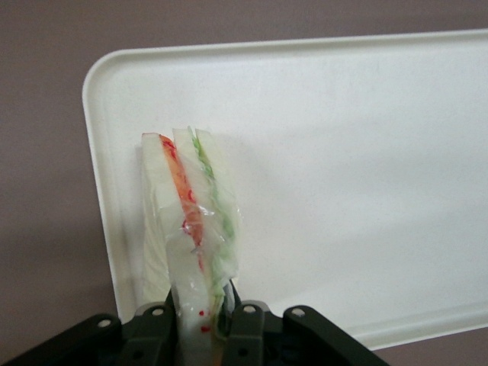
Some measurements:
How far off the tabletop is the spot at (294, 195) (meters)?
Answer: It's 0.000 m up.
